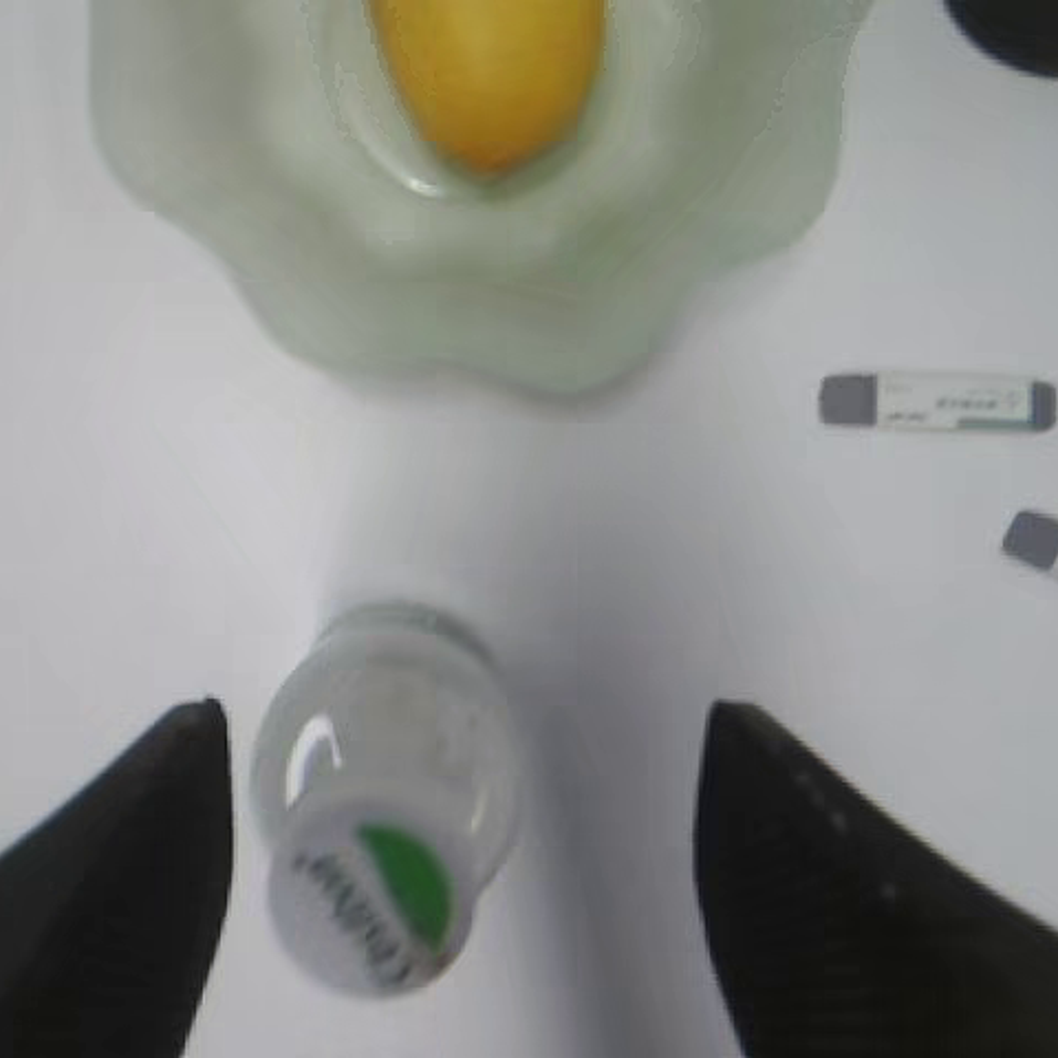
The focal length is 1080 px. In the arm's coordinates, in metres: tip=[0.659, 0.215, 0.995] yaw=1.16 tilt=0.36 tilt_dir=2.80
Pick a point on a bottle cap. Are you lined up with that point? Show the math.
Bottle cap: at (373, 904)
Going straight down, the gripper lands at: (466, 639)
Error right in the picture ~ -0.013 m
Error up in the picture ~ -0.026 m
Picture right, in the arm's axes = (cos(yaw), sin(yaw)) = (cos(1.16), sin(1.16)) = (0.399, 0.917)
Picture up, in the arm's axes = (-sin(yaw), cos(yaw)) = (-0.917, 0.399)
Move = error right * picture right + error up * picture up = -0.013 * (0.399, 0.917) + (-0.026) * (-0.917, 0.399) = (0.019, -0.022) m
New position = tip + move = (0.659, 0.215) + (0.019, -0.022) = (0.678, 0.193) m
Distance to move = sqrt(0.019**2 + (-0.022)**2) = 0.029 m
Lined up (within 0.02 m)? 0.029 >= 0.02, so no
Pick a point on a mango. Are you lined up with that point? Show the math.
Mango: at (486, 76)
Going straight down, the gripper lands at: (466, 639)
Error right in the picture ~ 0.005 m
Error up in the picture ~ 0.142 m
Picture right, in the arm's axes = (cos(yaw), sin(yaw)) = (cos(1.16), sin(1.16)) = (0.399, 0.917)
Picture up, in the arm's axes = (-sin(yaw), cos(yaw)) = (-0.917, 0.399)
Move = error right * picture right + error up * picture up = 0.005 * (0.399, 0.917) + 0.142 * (-0.917, 0.399) = (-0.128, 0.061) m
New position = tip + move = (0.659, 0.215) + (-0.128, 0.061) = (0.531, 0.276) m
Distance to move = sqrt((-0.128)**2 + 0.061**2) = 0.142 m
Lined up (within 0.02 m)? 0.142 >= 0.02, so no
